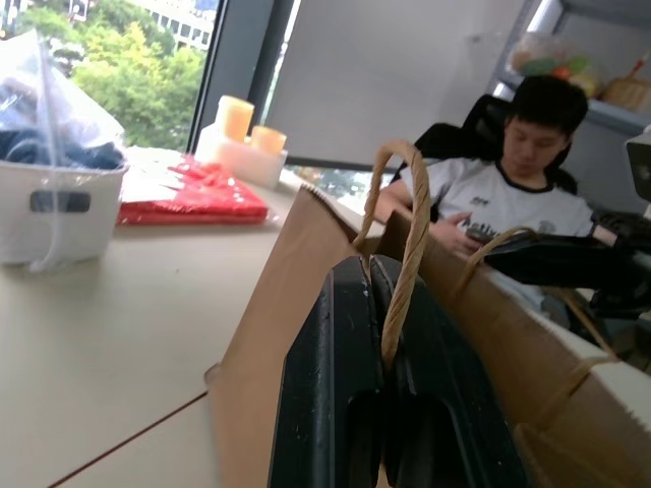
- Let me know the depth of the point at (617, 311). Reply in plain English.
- The point at (617, 311) is at a depth of 234 mm.
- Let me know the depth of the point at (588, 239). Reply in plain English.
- The point at (588, 239) is at a depth of 231 mm.
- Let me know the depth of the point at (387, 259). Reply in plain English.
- The point at (387, 259) is at a depth of 84 mm.
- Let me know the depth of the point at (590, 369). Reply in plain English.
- The point at (590, 369) is at a depth of 138 mm.
